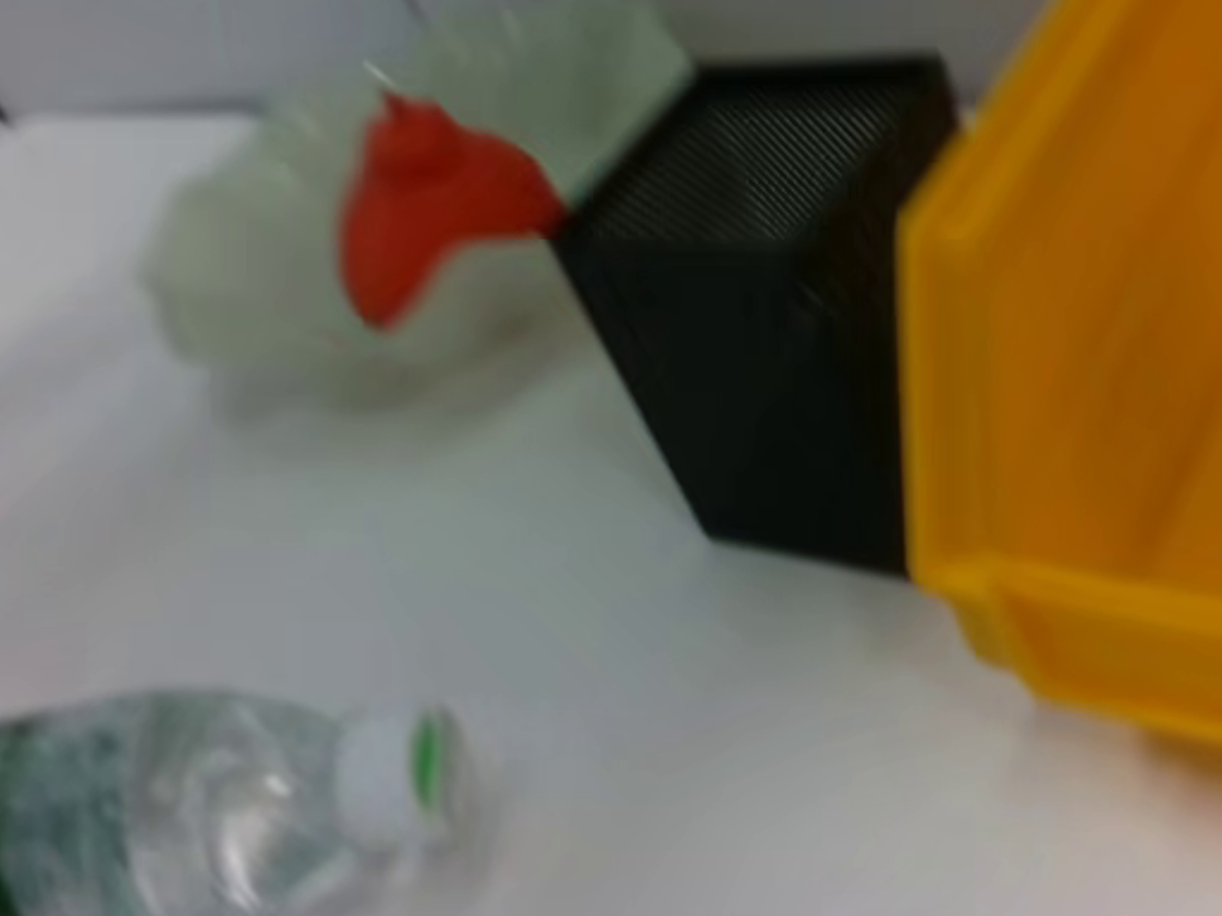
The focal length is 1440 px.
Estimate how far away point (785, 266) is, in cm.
29.8
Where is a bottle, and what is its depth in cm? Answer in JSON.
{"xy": [218, 823], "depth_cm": 33.1}
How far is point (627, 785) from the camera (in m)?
0.345
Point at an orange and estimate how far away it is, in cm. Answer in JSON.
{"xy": [422, 199], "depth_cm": 48.4}
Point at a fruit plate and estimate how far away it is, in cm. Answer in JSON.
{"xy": [237, 259], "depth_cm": 54.9}
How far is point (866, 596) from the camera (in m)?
0.362
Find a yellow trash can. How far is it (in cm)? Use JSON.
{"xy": [1170, 304], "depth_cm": 33.8}
